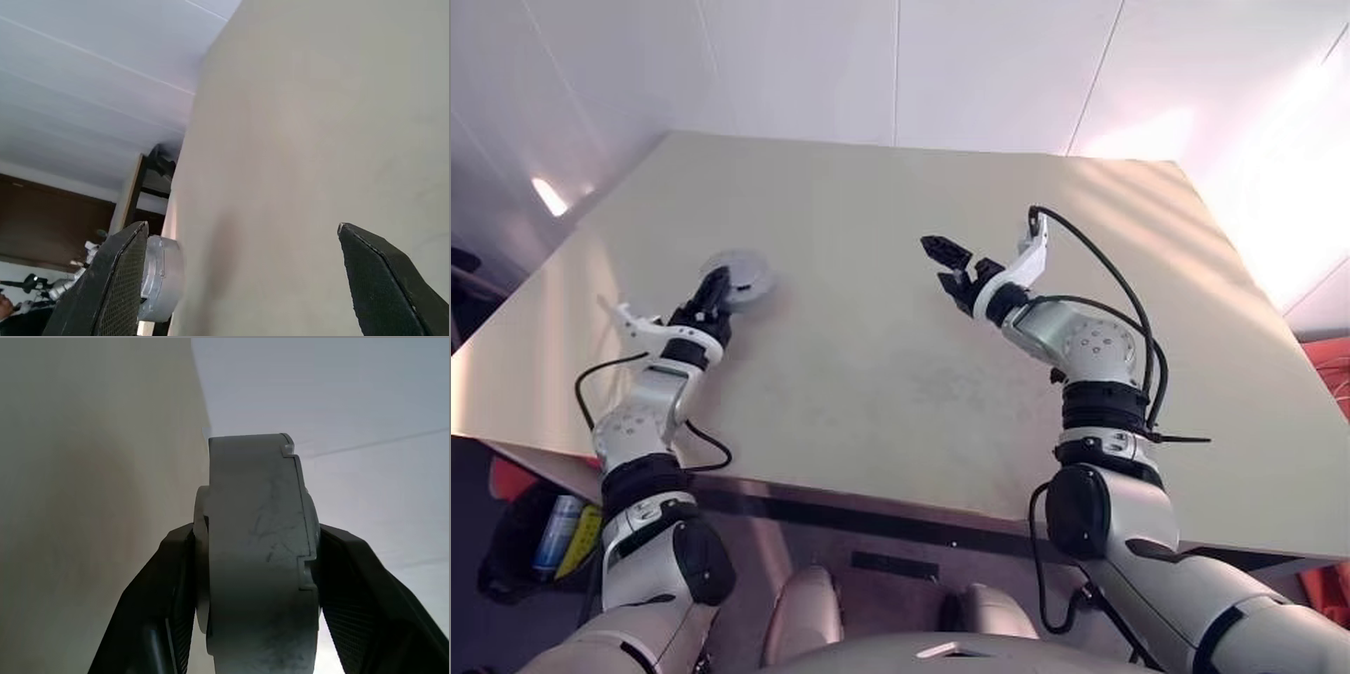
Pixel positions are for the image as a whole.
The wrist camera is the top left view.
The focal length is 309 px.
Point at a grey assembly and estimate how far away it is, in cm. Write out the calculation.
Pixel: (161, 277)
Edges: (156, 322), (169, 238)
Size in the image = √((169 - 156)² + (322 - 238)²) = 85 px
True size ≈ 8.7 cm
Distance from the camera = focal length × true size / size in the image = 309 × 8.7 / 85 = 31.6 cm
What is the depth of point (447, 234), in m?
0.142
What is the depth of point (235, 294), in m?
0.319
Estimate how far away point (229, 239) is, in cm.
37.3
